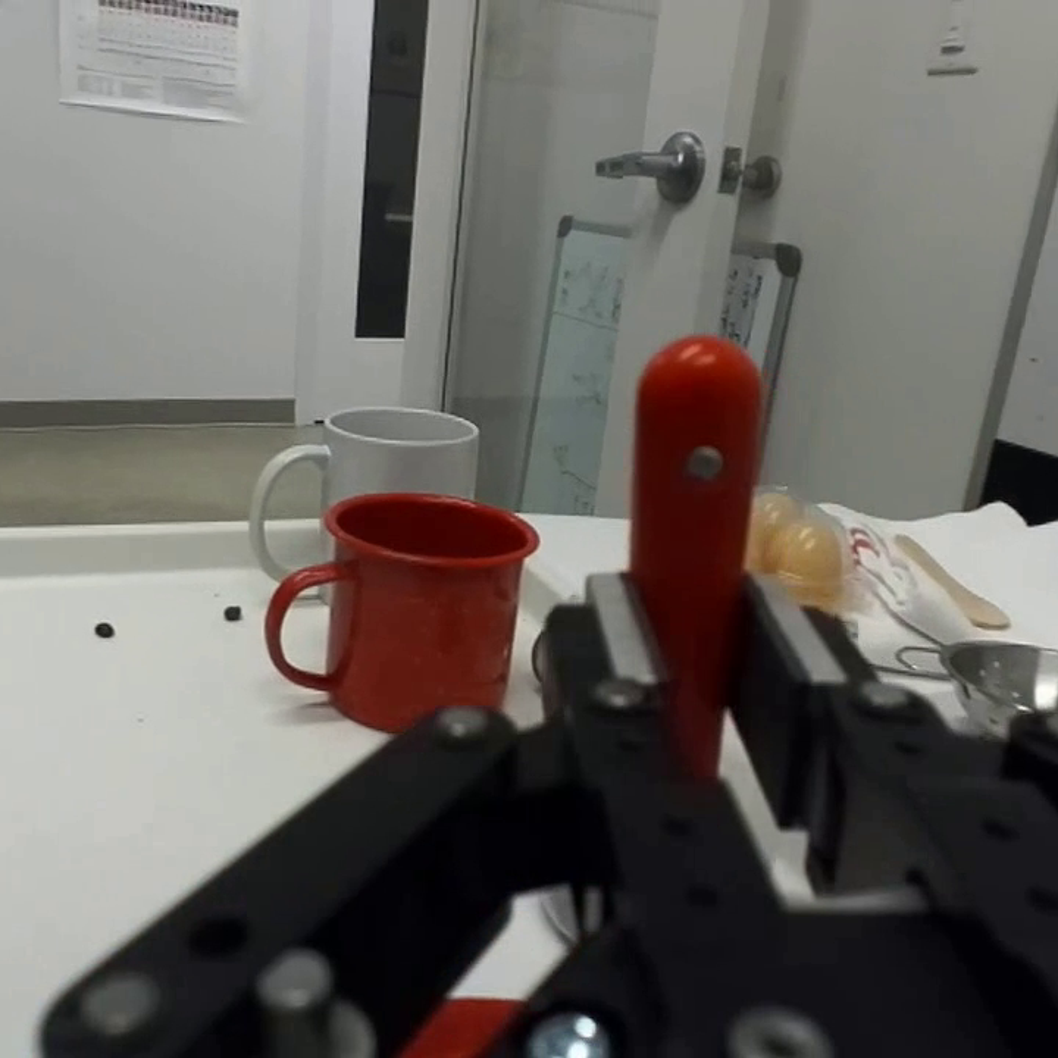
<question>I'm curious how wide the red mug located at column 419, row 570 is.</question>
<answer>About 9.6 centimetres</answer>
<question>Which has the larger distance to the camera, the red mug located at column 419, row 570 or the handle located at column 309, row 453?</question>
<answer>The handle</answer>
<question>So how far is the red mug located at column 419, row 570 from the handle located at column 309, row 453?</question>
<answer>About 14.7 centimetres</answer>
